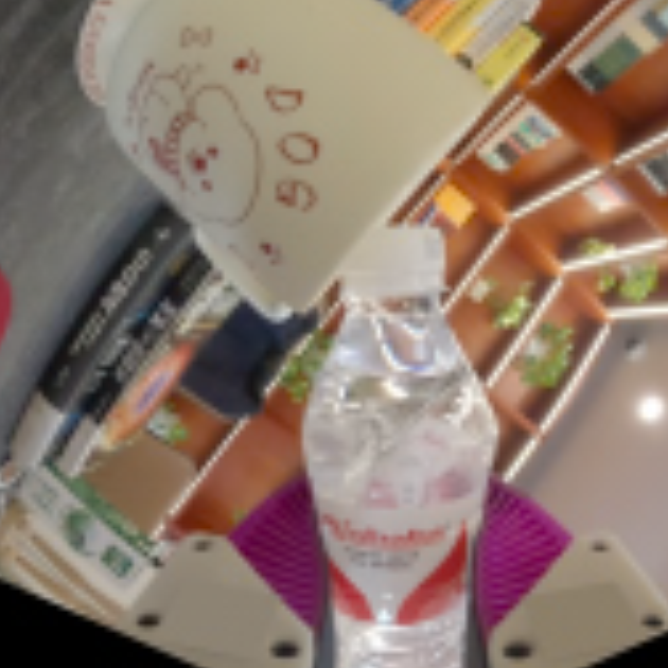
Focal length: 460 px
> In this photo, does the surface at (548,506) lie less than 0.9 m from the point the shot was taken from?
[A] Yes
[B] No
B
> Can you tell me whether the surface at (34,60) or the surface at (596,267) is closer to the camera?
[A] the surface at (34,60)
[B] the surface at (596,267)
A
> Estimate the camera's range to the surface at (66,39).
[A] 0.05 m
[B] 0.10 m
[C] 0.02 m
B
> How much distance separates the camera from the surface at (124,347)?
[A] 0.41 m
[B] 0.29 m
B
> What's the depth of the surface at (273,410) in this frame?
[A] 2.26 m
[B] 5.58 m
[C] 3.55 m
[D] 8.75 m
A
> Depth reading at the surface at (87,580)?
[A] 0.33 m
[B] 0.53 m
A
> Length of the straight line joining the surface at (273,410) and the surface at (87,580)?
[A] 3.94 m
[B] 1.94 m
B
